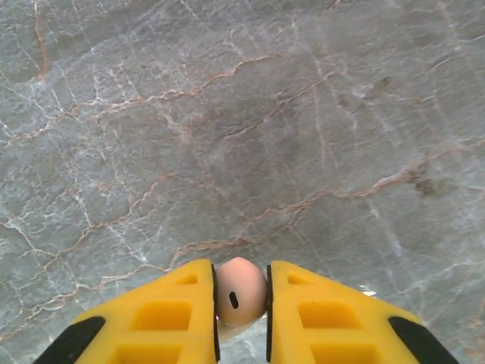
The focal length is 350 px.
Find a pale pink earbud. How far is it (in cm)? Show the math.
Pixel: (242, 284)
Opposite edges: (240, 257), (242, 325)
Apparent span = √((242 - 240)² + (325 - 257)²) = 68 px
Real span ≈ 1.6 cm
Depth = focal length · real span / apparent span = 350 · 1.6 / 68 = 8.2 cm
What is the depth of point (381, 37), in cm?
11.6
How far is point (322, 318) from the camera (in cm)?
7.1
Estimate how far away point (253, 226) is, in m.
0.121
